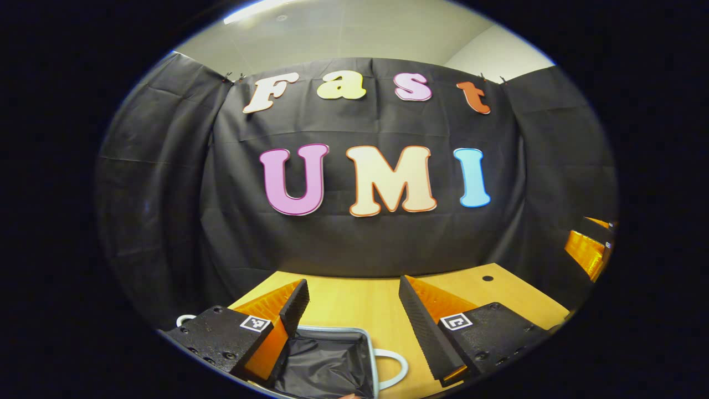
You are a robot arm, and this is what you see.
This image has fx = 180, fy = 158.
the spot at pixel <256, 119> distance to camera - 687 mm
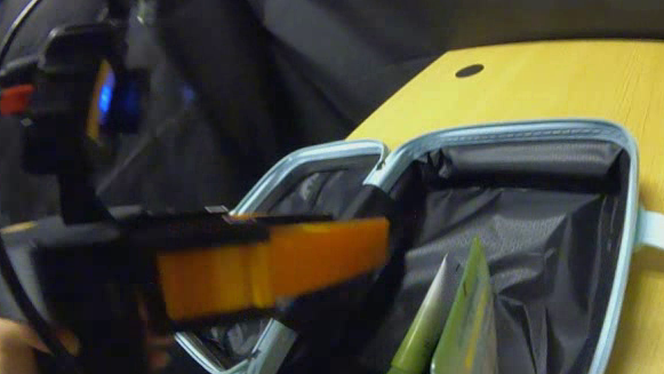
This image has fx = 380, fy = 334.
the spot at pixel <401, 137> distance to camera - 569 mm
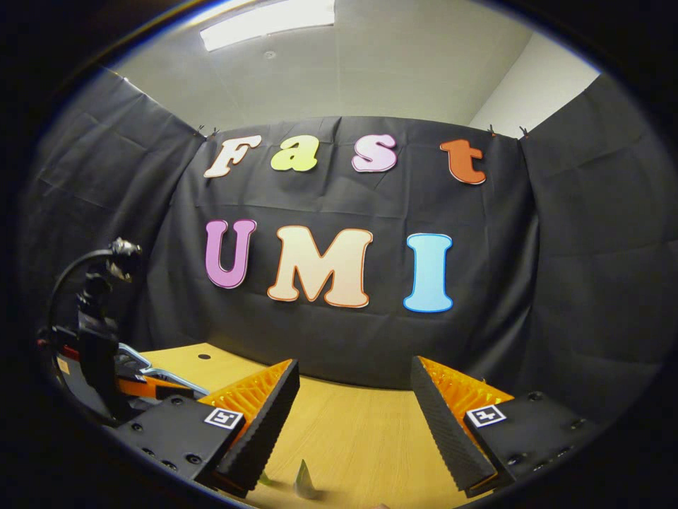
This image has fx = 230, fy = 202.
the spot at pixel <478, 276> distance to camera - 700 mm
